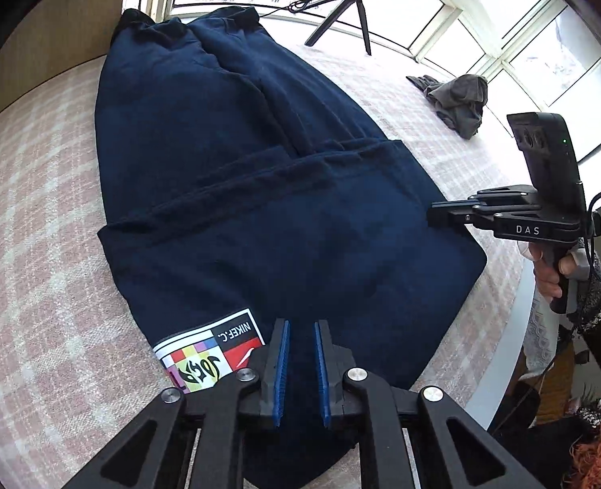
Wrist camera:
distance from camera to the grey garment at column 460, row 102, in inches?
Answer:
15.5 inches, roughly.
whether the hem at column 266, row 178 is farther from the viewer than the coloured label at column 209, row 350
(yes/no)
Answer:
yes
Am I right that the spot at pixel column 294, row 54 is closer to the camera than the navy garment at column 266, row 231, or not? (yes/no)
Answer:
no
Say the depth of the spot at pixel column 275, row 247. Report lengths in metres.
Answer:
It's about 0.146 metres away.
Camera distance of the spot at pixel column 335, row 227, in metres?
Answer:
0.167 metres from the camera.
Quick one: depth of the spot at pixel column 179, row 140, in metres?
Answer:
About 0.150 metres.
